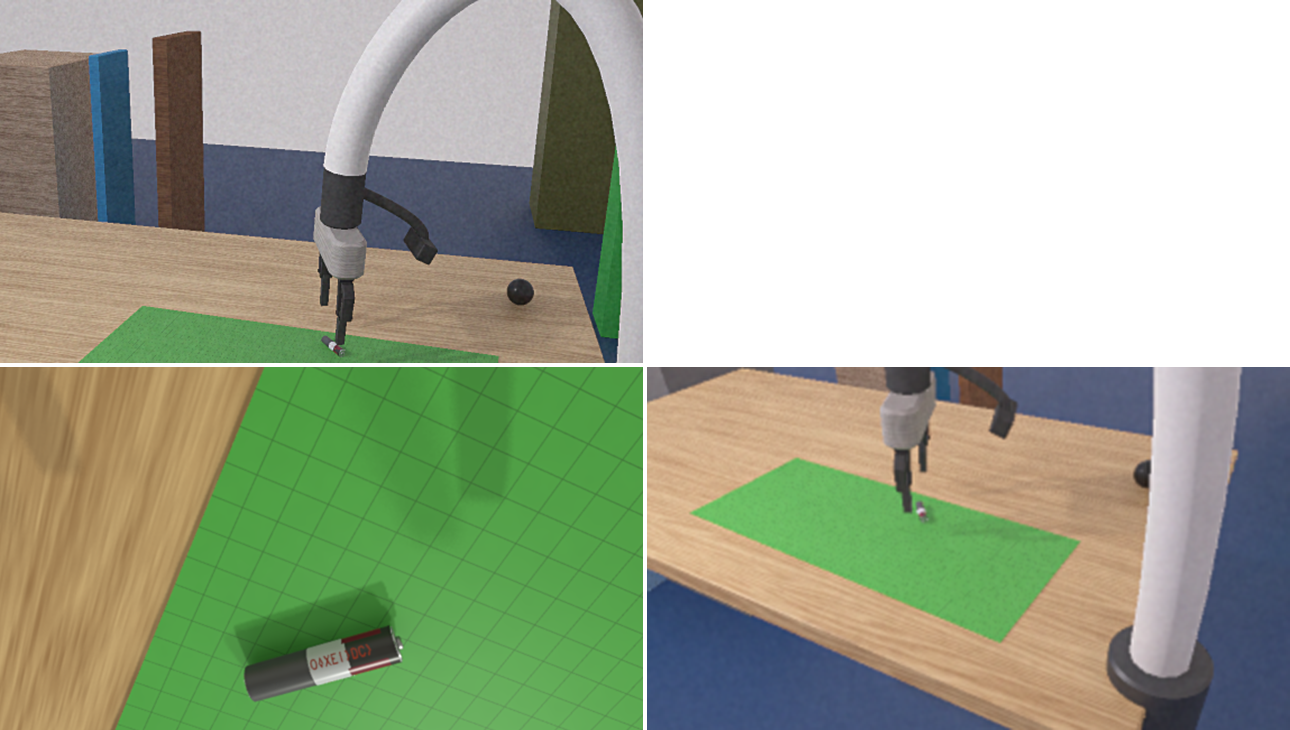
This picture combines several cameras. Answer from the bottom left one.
[request] what is distance of the battery near 323,664 to the camera
[mm] Answer in JSON.
[reply] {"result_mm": 150}
[request] How far apart are the point at 546,506 and the battery near 323,664 in real space, point to point (mm)? Answer in JSON.
[reply] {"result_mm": 71}
[request] Could you work out the distance between the point at 490,572 and the point at 249,503 (mm)? Answer in JSON.
[reply] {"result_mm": 67}
[request] what's the real distance the point at 459,501 to the point at 454,674
[mm] Answer in JSON.
[reply] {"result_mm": 57}
[request] How far apart, point to point, are the point at 369,614 and the point at 390,599 (mm)? Answer in JSON.
[reply] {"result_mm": 8}
